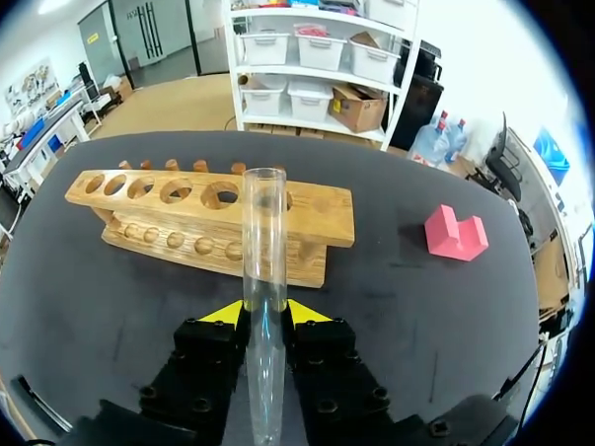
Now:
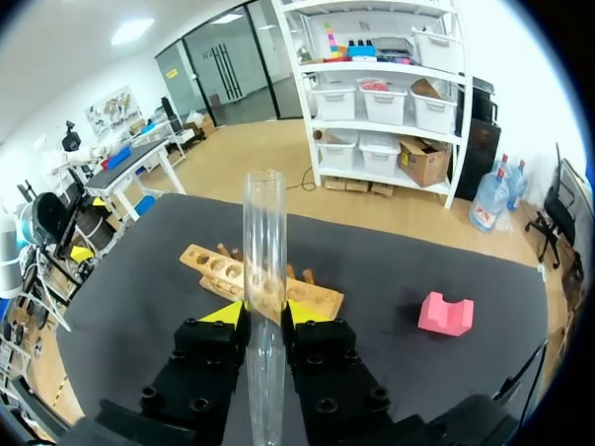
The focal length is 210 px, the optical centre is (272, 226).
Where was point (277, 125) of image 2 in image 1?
[198, 81]
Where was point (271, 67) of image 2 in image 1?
[198, 22]
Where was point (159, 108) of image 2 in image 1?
[76, 76]
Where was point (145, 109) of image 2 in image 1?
[62, 79]
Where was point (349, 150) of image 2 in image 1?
[277, 95]
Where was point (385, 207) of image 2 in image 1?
hidden
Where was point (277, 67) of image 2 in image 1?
[204, 22]
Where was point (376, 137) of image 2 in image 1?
[307, 84]
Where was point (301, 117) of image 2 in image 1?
[225, 71]
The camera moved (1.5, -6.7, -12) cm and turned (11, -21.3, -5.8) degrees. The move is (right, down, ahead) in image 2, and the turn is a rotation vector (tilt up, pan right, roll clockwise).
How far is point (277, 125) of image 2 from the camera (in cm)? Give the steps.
Match in image 1: (198, 81)
Lens distortion: too large to triangulate
Depth by eye: about 311.6 cm
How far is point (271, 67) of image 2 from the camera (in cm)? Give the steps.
Match in image 1: (198, 22)
Lens distortion: too large to triangulate
Depth by eye: about 261.5 cm
